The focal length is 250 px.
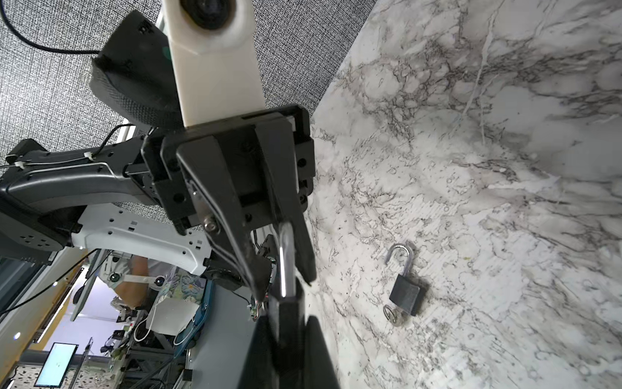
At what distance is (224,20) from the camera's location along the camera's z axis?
100 millimetres

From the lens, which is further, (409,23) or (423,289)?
(409,23)

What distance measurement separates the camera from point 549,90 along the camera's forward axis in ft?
0.78

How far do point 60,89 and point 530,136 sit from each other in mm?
836

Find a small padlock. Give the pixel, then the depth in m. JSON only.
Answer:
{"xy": [286, 314], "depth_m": 0.079}

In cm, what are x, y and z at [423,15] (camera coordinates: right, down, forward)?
(18.6, -28.1, 42.3)

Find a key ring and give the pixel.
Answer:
[393, 314]

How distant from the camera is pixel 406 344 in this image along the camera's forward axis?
260 mm

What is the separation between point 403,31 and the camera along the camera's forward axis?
1.488 ft

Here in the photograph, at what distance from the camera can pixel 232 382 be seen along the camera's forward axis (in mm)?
512

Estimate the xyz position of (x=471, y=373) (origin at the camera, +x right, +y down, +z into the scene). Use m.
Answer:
(0.128, 0.134, 0.212)

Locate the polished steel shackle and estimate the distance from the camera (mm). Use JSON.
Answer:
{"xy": [285, 260], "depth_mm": 83}

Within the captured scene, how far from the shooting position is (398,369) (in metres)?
0.26

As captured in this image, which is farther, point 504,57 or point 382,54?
point 382,54

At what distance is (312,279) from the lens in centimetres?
9.9

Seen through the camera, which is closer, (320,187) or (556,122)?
(556,122)

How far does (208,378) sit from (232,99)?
27.99 inches

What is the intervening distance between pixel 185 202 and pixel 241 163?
42mm

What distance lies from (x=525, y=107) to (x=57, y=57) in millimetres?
821

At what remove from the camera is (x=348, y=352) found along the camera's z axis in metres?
0.31
